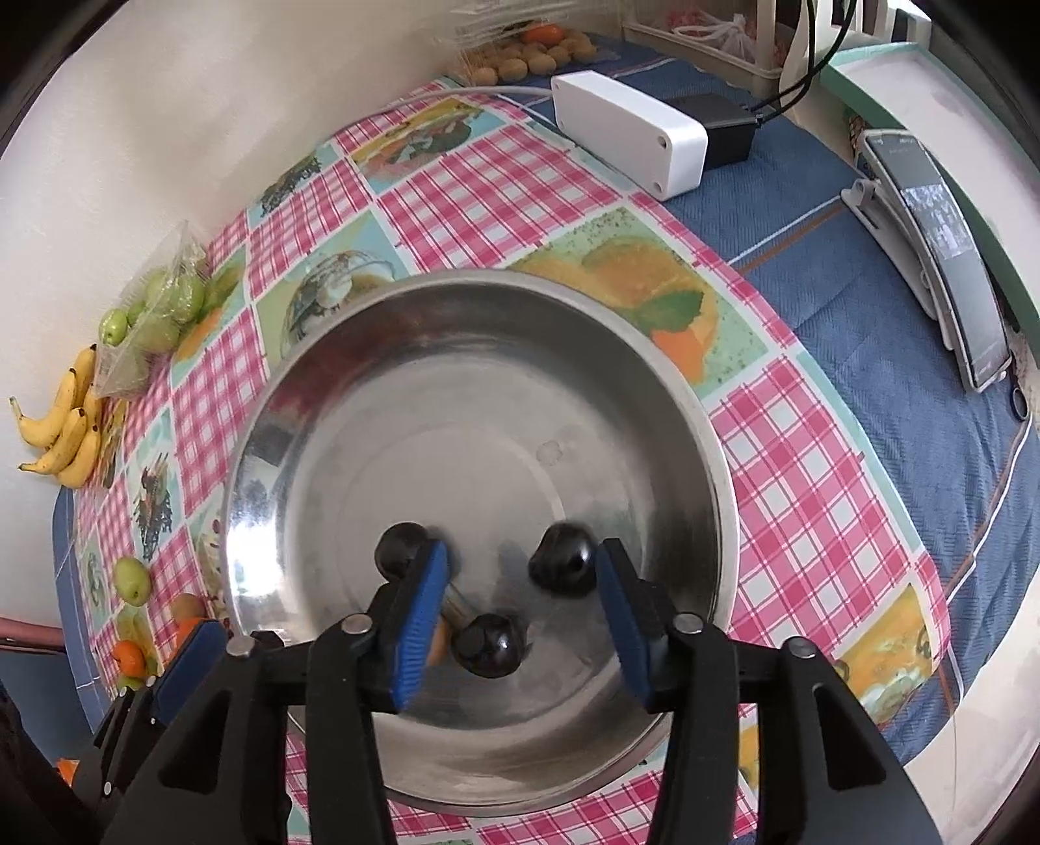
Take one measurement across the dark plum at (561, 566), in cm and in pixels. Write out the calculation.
Actual size ≈ 2.8 cm
Edges: (561, 521), (561, 595)
Apparent size = 595 - 521 = 74 px
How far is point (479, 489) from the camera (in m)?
0.17
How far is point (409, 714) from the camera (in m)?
0.15
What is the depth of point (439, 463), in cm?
17.9
